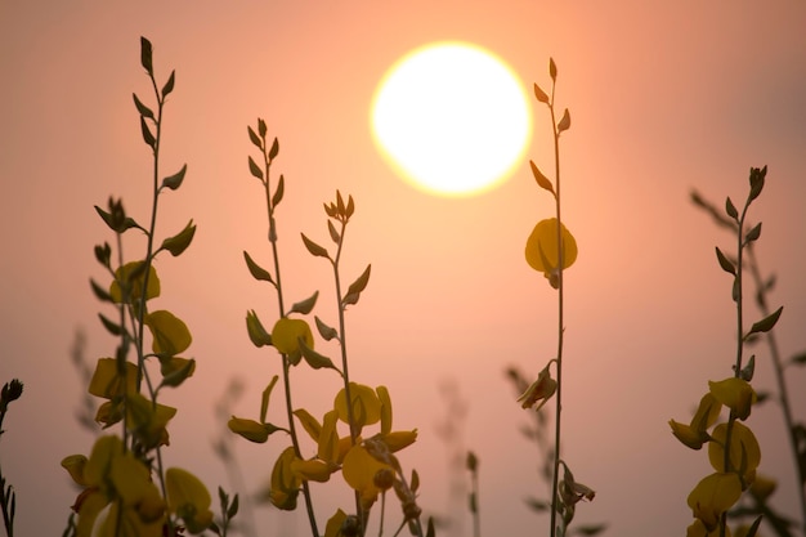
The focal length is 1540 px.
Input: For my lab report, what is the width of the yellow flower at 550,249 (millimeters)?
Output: 19 mm
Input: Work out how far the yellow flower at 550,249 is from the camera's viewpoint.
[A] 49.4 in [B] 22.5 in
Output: B
